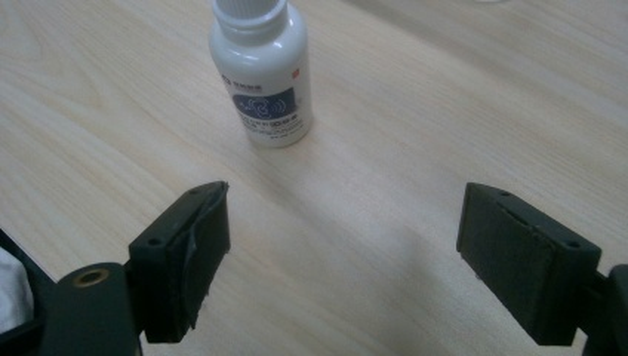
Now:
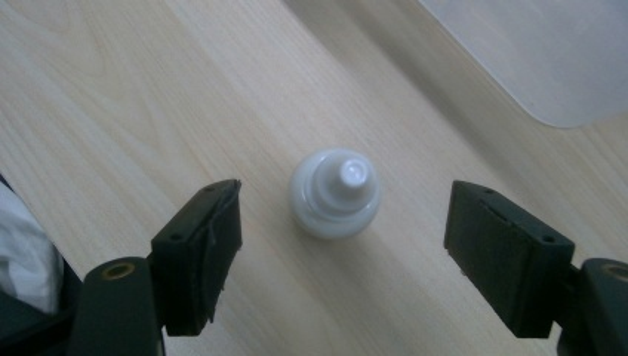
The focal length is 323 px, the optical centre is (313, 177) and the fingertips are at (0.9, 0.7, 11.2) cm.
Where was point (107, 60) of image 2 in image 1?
[45, 45]
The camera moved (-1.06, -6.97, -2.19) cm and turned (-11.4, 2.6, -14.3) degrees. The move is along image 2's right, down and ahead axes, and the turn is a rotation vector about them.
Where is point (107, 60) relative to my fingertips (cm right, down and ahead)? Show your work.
In image 1: (45, 45)
Lens distortion: small
Corrected for the turn = (45, 45) rotated by (11.4, -2.6, 14.3) degrees = (37, -125)
Disparity in y = -125 - 60 = -185 px
Pixels from centre = -125 - 177 = -302 px
Depth = (focal length * move down - pixels from centre * move ahead) / disparity = (323 * (-6.97) - (-302) * (-2.19)) / (-185) = (-2251.31 - 661.38) / (-185) = -2912.69 / (-185) = 15.7 cm
Right of the camera = (x - centre x) * depth / focal length = (107 - 313) * 15.7 / 323 = -10.0 cm
Down from the camera = (y - centre y) * depth / focal length = (60 - 177) * 15.7 / 323 = -5.7 cm
From the fingertips = (right, down, depth) - fingertips = (-10.0, -5.7, 15.7) - (0.9, 0.7, 11.2) = (-10.9, -6.4, 4.5) cm
Between the fingers? no
